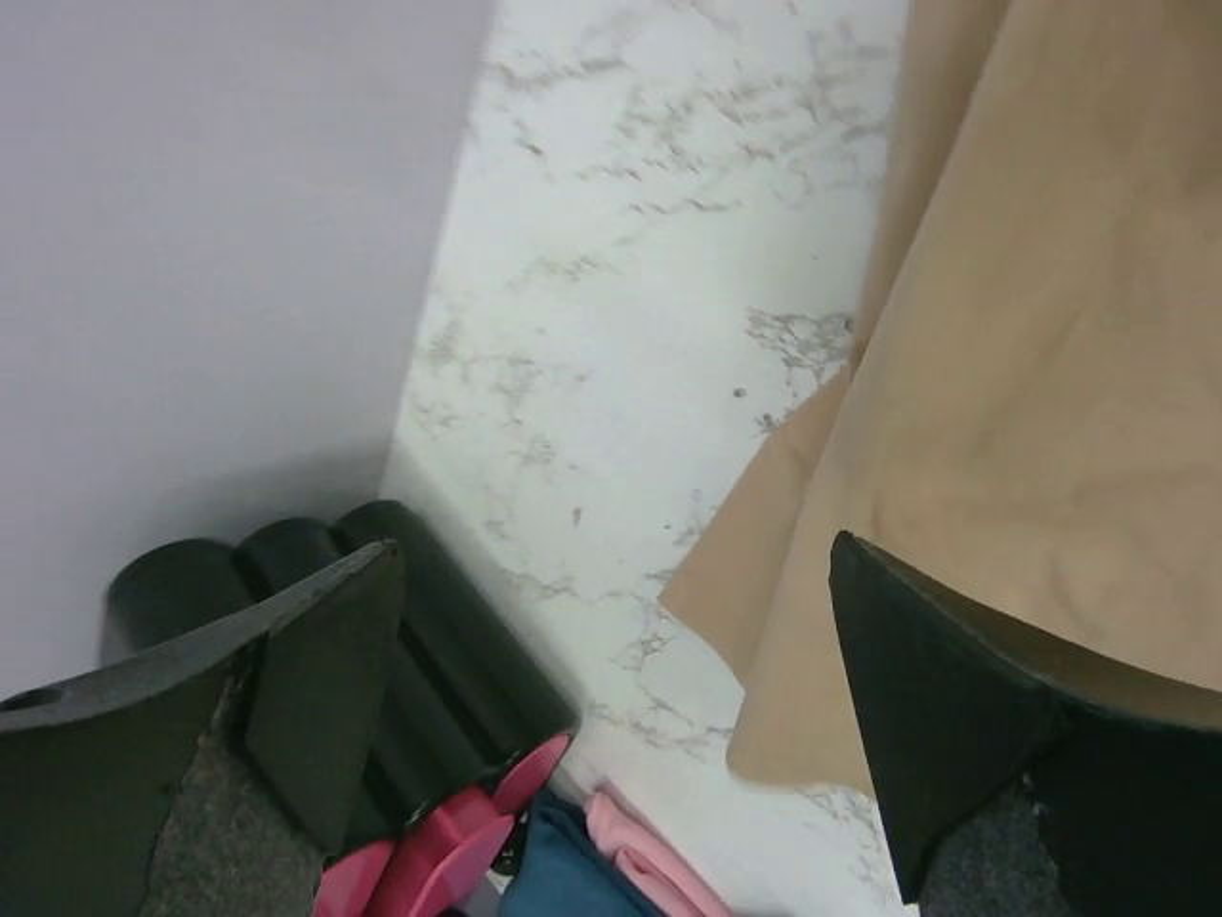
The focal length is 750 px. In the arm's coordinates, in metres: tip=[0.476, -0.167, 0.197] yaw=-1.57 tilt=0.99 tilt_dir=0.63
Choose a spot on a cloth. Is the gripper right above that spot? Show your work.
Cloth: at (625, 841)
Where the gripper would land: (914, 466)
Offset right in the picture ~ -0.152 m
Offset up in the picture ~ -0.224 m
Picture right, in the arm's axes = (cos(yaw), sin(yaw)) = (cos(-1.57), sin(-1.57)) = (0.001, -1.000)
Picture up, in the arm's axes = (-sin(yaw), cos(yaw)) = (1.000, 0.001)
Move = offset right * picture right + offset up * picture up = -0.152 * (0.001, -1.000) + (-0.224) * (1.000, 0.001) = (-0.224, 0.152) m
New position = tip + move = (0.476, -0.167) + (-0.224, 0.152) = (0.252, -0.015) m
Distance to move = sqrt((-0.224)**2 + 0.152**2) = 0.271 m
Lined up (within 0.02 m)? 0.271 >= 0.02, so no
